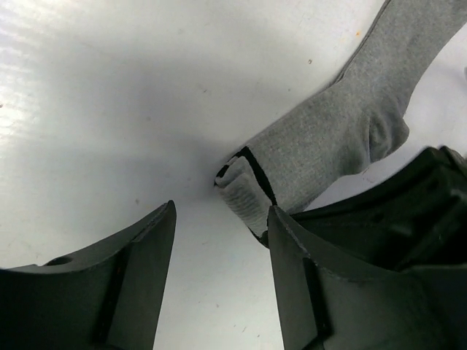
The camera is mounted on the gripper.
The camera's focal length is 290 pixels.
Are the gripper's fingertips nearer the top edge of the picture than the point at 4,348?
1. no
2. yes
2. yes
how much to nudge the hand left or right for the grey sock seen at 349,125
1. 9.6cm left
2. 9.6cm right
2. 9.6cm right
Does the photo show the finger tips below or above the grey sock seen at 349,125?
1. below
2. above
1. below
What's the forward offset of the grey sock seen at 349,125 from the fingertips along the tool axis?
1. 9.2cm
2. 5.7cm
1. 9.2cm
